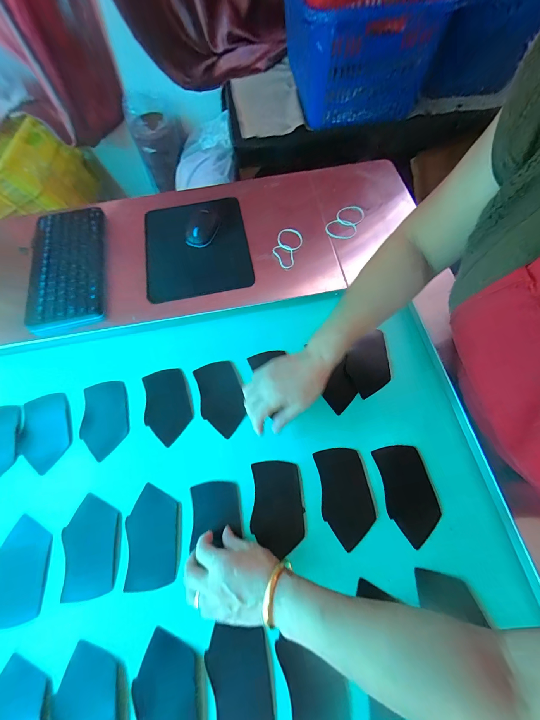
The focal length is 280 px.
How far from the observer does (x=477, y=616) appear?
35.0 centimetres

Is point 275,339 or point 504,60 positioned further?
point 504,60

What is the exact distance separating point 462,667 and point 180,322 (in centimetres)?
54.3

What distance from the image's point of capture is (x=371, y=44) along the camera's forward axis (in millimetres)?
705

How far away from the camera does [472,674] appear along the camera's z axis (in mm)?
206

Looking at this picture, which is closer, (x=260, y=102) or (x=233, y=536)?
(x=233, y=536)

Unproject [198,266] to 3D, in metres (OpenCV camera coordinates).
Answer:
(-0.147, -0.193, 0.582)

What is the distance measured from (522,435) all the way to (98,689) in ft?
1.801

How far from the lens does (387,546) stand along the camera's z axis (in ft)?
1.299

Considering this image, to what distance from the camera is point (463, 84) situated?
852mm

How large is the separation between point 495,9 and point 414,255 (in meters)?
0.902

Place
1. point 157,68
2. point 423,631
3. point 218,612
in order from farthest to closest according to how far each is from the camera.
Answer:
point 157,68, point 218,612, point 423,631

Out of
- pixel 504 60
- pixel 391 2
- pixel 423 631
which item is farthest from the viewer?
pixel 504 60

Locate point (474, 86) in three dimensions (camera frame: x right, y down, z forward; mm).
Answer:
(626, -835, 861)

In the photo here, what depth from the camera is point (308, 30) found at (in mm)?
679

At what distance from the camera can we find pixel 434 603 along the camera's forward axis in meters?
0.358

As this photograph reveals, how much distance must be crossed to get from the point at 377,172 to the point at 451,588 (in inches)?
30.41

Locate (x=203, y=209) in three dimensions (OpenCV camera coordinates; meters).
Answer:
(-0.140, -0.315, 0.589)

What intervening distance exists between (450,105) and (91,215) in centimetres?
111.2

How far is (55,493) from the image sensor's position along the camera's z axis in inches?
17.31

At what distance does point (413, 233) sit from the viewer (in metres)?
0.342

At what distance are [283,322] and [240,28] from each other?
129.9 cm

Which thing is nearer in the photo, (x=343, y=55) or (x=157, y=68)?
(x=343, y=55)
